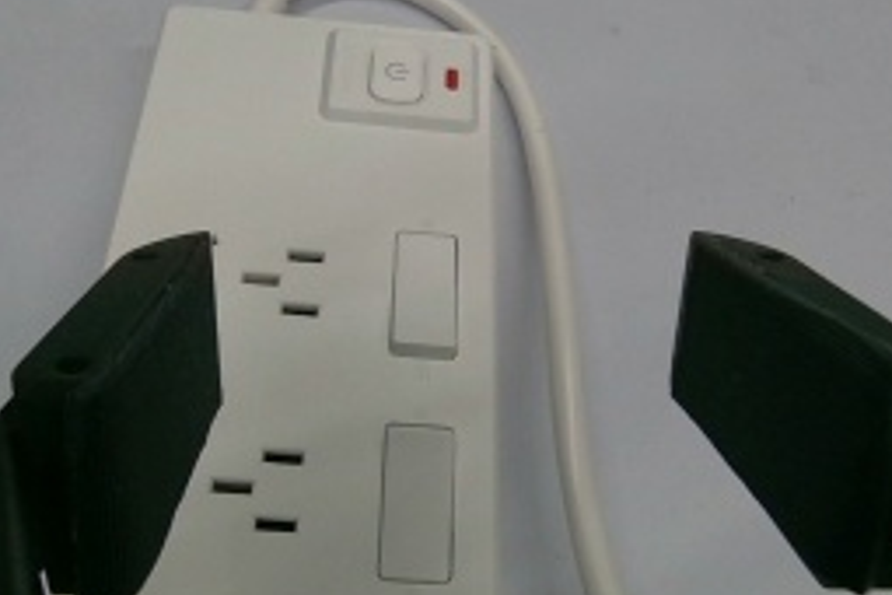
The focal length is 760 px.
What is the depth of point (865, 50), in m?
0.24
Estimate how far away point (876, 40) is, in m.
0.24
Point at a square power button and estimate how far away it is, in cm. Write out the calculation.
Pixel: (400, 75)
Endpoints: (325, 71), (478, 86)
Span in the image = √((478 - 325)² + (86 - 71)²) = 154 px
Real span ≈ 3.8 cm
Distance = focal length × real span / span in the image = 760 × 3.8 / 154 = 18.8 cm
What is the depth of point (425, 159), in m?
0.18
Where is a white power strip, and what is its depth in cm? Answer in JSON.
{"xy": [313, 138], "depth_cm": 18.0}
